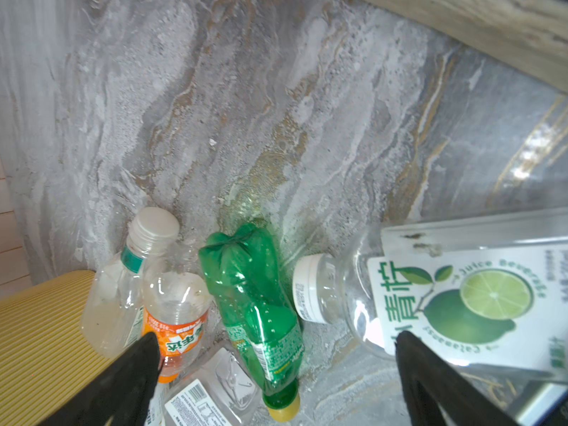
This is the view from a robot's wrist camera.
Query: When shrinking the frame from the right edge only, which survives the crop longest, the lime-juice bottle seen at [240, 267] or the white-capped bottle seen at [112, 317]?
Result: The white-capped bottle
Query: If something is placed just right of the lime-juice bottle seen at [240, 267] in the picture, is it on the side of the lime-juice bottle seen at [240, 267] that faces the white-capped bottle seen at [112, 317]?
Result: No
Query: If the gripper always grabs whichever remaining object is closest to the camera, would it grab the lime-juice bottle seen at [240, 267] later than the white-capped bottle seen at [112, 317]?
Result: No
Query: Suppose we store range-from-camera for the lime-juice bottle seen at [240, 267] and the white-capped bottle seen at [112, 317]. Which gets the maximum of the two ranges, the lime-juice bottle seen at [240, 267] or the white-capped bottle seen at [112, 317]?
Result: The white-capped bottle
